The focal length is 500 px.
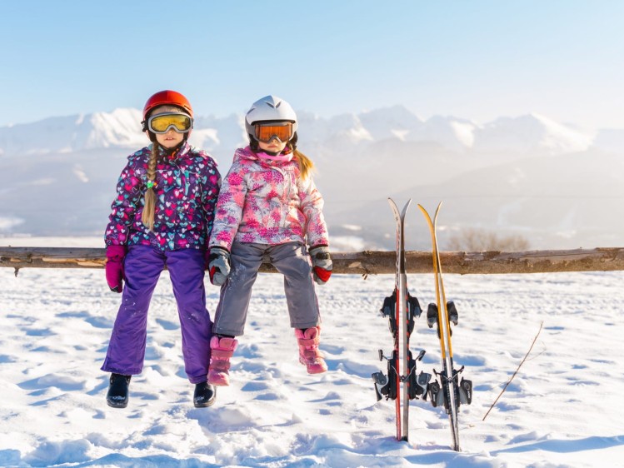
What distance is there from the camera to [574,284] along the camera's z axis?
10015mm

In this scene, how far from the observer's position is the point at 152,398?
4.03m

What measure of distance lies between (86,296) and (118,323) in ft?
21.0

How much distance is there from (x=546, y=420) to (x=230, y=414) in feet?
7.33

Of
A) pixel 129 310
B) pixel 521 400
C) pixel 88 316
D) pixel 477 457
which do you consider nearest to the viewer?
pixel 477 457

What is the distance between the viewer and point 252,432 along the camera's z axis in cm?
313

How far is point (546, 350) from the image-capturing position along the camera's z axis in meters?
5.49

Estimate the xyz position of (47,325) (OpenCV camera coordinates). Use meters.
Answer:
(-3.43, 1.18, 6.56)

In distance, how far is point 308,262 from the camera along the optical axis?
3.13 metres

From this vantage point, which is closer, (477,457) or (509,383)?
(477,457)

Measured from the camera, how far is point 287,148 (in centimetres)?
330

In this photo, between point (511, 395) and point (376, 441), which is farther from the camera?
point (511, 395)

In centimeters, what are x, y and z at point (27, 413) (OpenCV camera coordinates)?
(-204, 129, 364)

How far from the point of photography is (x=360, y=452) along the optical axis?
9.17 ft

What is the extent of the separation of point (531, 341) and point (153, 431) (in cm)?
448

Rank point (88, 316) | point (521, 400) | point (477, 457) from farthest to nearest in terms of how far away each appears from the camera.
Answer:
point (88, 316) → point (521, 400) → point (477, 457)

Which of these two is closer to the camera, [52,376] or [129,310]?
[129,310]

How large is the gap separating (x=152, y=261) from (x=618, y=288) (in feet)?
30.2

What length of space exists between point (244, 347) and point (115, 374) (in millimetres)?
2653

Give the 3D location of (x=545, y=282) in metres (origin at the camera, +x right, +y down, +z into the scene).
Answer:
(4.86, 1.01, 10.30)

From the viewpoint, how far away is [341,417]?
11.6 ft

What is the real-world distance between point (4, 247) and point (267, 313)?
13.4ft

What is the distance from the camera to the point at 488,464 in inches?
98.0
